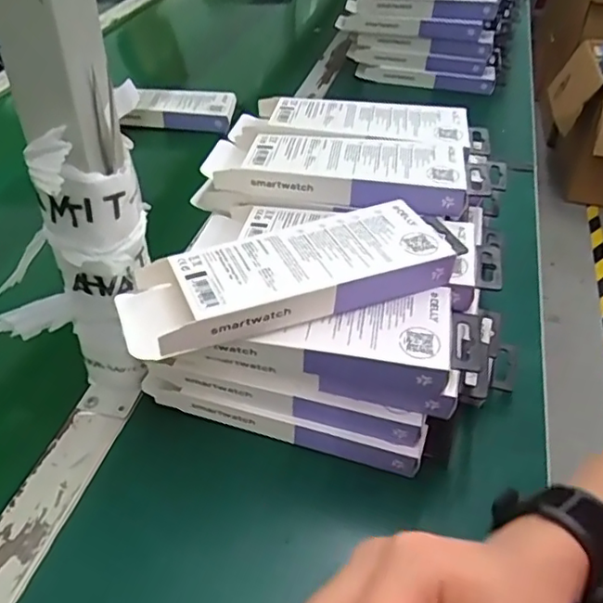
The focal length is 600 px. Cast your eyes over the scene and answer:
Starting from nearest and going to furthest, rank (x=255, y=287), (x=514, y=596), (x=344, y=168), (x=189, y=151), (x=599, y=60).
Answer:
(x=514, y=596)
(x=255, y=287)
(x=344, y=168)
(x=189, y=151)
(x=599, y=60)

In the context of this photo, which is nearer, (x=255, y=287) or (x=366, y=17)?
(x=255, y=287)

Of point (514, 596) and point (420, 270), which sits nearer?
point (514, 596)

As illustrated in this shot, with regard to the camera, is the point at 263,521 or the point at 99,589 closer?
the point at 99,589

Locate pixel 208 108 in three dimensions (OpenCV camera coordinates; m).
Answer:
(-0.125, -0.258, 0.799)

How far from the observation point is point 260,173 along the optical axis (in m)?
0.46

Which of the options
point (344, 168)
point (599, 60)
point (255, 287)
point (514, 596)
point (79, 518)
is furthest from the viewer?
point (599, 60)

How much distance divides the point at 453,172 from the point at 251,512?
0.29 metres

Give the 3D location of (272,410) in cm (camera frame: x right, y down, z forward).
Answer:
(-2.0, 7.5, 41.4)

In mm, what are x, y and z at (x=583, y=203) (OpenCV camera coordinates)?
(908, -315, 1922)

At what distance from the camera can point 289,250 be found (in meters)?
0.38

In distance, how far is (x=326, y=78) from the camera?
0.90 metres

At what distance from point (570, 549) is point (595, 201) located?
1.88 m

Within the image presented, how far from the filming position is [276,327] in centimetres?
35.8

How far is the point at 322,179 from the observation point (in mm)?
454

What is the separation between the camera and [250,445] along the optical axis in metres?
0.43

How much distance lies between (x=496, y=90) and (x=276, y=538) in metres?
0.74

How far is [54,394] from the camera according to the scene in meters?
0.78

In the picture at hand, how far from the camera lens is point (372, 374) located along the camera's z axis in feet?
1.19

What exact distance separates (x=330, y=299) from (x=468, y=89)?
66.3 cm

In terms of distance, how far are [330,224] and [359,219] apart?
20mm

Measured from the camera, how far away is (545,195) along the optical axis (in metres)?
2.02

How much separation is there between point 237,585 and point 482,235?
33.8 centimetres
